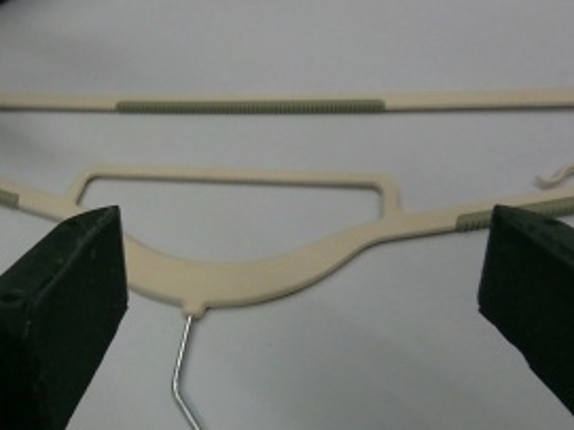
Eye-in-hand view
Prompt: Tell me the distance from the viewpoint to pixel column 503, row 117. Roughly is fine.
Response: 9 inches

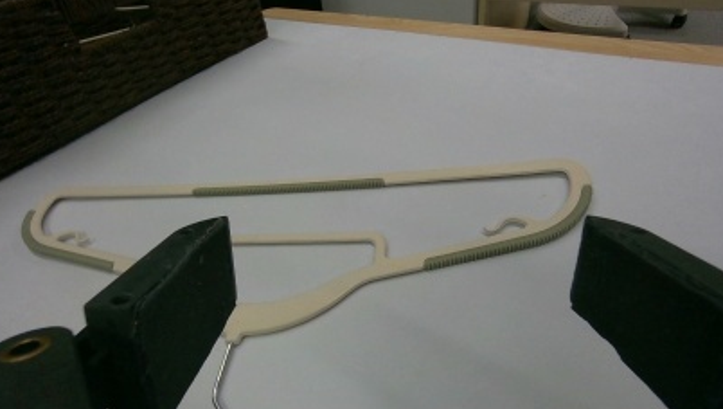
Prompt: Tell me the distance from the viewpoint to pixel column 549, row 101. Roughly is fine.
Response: 13 inches

